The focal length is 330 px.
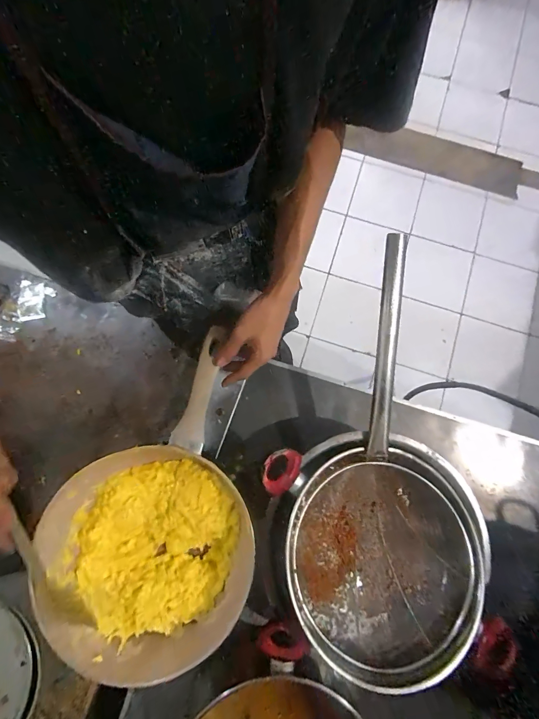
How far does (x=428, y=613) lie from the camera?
541 millimetres

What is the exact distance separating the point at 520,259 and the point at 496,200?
0.295 m

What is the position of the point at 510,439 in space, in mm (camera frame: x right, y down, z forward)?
(513, 171, 706)

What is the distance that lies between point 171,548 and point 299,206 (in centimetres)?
52.3

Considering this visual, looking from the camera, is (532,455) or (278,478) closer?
(278,478)

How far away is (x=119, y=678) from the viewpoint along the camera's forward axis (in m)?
0.435

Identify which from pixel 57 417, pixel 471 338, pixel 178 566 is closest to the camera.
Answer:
pixel 178 566

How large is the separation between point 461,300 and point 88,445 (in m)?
1.422

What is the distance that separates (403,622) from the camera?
545 mm

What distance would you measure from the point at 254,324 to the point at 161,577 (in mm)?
402

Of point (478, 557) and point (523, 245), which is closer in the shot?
point (478, 557)

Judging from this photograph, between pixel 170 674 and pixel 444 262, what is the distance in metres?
1.538

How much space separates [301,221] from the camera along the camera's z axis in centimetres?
40.3

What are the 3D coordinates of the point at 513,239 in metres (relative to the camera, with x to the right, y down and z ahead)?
(1.029, -0.505, 1.399)

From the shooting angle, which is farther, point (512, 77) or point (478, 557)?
point (512, 77)

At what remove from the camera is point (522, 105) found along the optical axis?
1.501 metres

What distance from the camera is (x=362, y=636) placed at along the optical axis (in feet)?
1.779

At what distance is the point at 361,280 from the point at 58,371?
3.702 feet

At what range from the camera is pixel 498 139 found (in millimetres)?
1520

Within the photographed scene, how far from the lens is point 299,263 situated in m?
0.420

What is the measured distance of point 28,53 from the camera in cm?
26.5

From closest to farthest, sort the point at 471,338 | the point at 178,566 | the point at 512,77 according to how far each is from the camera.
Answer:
the point at 178,566
the point at 471,338
the point at 512,77

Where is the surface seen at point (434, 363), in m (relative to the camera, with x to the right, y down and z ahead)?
(0.666, 0.017, 1.342)
